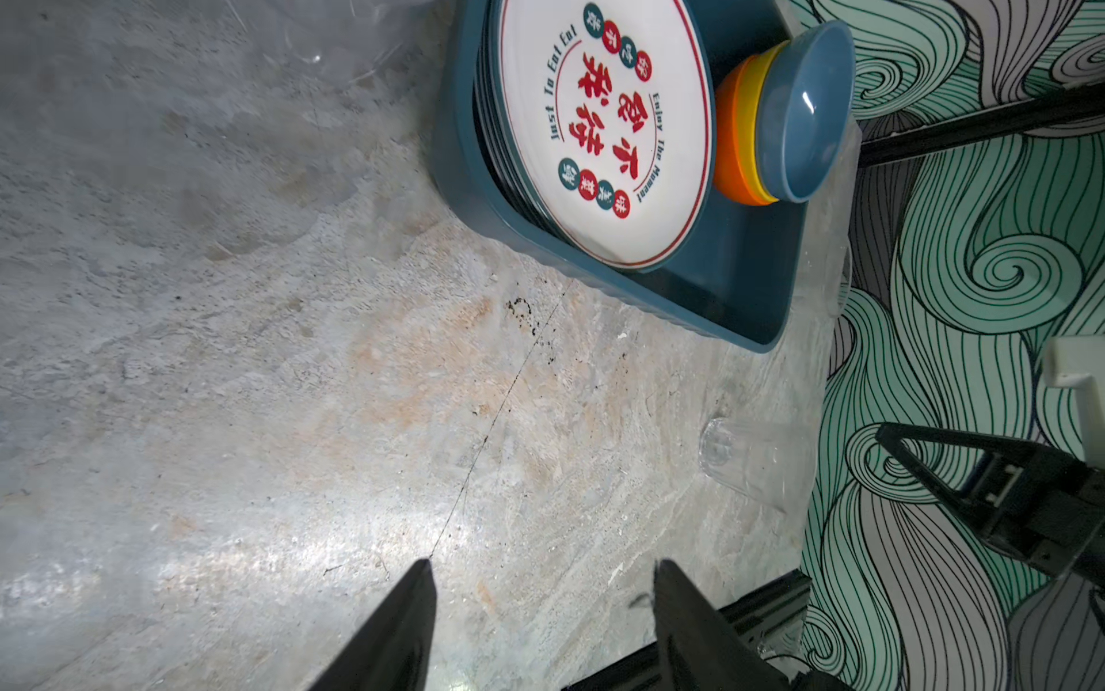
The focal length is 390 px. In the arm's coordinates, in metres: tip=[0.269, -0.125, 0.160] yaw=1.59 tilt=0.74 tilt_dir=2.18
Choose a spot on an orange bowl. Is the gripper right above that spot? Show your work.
Orange bowl: pixel (738, 183)
Going straight down, the gripper lands at: (374, 434)
Gap right in the image ~ 0.285 m
Gap up in the image ~ 0.168 m
Image right, in the arm's axes = (cos(yaw), sin(yaw)) = (cos(1.59), sin(1.59)) = (-0.019, 1.000)
Image up, in the arm's axes = (-sin(yaw), cos(yaw)) = (-1.000, -0.019)
Move = gap right * image right + gap up * image up = 0.285 * (-0.019, 1.000) + 0.168 * (-1.000, -0.019) = (-0.173, 0.282) m
New position = tip + move = (0.269, -0.125) + (-0.173, 0.282) = (0.096, 0.157) m
Length of the move = sqrt((-0.173)**2 + 0.282**2) = 0.331 m
Lined up (within 0.02 m)? 0.331 >= 0.02, so no
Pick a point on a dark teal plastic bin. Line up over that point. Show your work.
Dark teal plastic bin: pixel (723, 289)
Going straight down, the gripper lands at: (374, 434)
Gap right in the image ~ 0.348 m
Gap up in the image ~ 0.089 m
Image right, in the arm's axes = (cos(yaw), sin(yaw)) = (cos(1.59), sin(1.59)) = (-0.019, 1.000)
Image up, in the arm's axes = (-sin(yaw), cos(yaw)) = (-1.000, -0.019)
Move = gap right * image right + gap up * image up = 0.348 * (-0.019, 1.000) + 0.089 * (-1.000, -0.019) = (-0.096, 0.346) m
New position = tip + move = (0.269, -0.125) + (-0.096, 0.346) = (0.173, 0.221) m
Length of the move = sqrt((-0.096)**2 + 0.346**2) = 0.359 m
Lined up already (within 0.02 m)? 0.359 >= 0.02, so no
